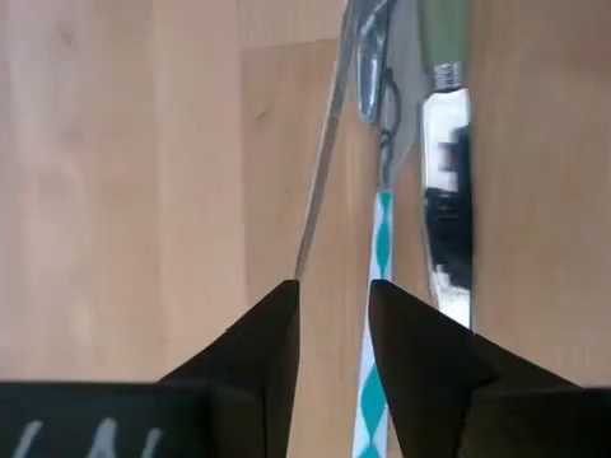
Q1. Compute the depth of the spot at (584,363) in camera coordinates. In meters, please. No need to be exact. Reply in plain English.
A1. In this image, the depth of the spot at (584,363) is roughly 0.15 m.

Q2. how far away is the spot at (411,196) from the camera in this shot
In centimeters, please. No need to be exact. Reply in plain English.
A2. Measured from the camera, the spot at (411,196) is 16 cm away.

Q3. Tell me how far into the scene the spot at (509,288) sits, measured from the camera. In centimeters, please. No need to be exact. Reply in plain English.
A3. Along the camera's viewing axis, the spot at (509,288) is 15 cm out.

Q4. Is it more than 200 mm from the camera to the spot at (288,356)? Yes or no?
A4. No.

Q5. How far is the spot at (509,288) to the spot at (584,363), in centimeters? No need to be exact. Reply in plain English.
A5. As the crow flies, the spot at (509,288) to the spot at (584,363) is 4 cm.

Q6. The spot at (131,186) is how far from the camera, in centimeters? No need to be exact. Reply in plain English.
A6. In camera coordinates, the spot at (131,186) has a depth of 20 cm.

